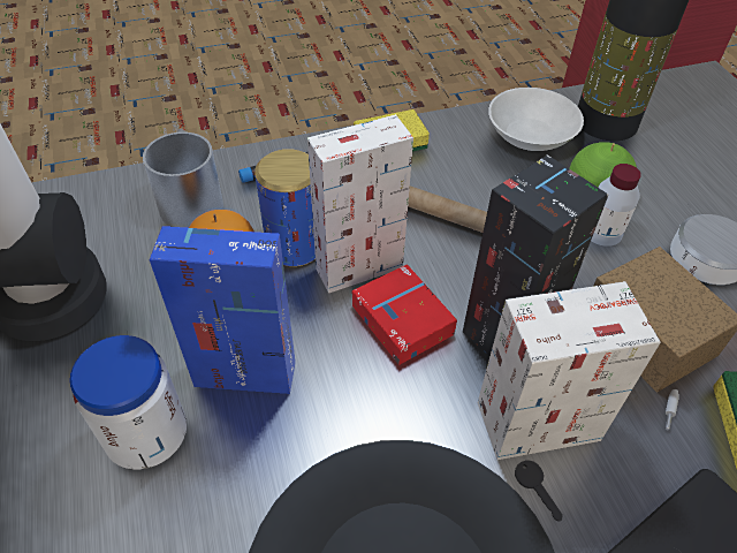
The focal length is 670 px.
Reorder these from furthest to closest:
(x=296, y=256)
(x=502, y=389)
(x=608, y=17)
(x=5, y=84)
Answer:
(x=5, y=84) > (x=608, y=17) > (x=296, y=256) > (x=502, y=389)

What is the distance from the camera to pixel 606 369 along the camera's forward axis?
522 mm

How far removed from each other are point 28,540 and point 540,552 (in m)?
0.427

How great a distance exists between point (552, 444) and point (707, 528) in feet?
0.464

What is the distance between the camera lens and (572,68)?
6.969 feet

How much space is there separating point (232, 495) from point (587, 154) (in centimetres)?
54.9

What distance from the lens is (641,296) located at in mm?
662

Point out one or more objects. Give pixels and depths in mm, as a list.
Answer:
- can (287, 203): 685 mm
- box (227, 307): 556 mm
- plug (671, 407): 645 mm
- key (534, 482): 600 mm

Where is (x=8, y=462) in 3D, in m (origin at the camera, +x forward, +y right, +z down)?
(0.608, -0.326, 0.168)

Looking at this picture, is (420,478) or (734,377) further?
(734,377)

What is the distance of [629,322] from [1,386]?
58.3 cm

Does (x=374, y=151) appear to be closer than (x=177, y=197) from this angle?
Yes

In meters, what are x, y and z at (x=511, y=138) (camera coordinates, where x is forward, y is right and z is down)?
(0.869, 0.186, -0.178)

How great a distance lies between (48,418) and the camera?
0.637 meters

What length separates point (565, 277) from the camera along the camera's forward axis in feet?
2.003

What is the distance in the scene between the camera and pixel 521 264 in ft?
1.880

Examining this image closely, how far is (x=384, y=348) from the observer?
69.4cm

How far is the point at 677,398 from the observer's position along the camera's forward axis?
652 mm
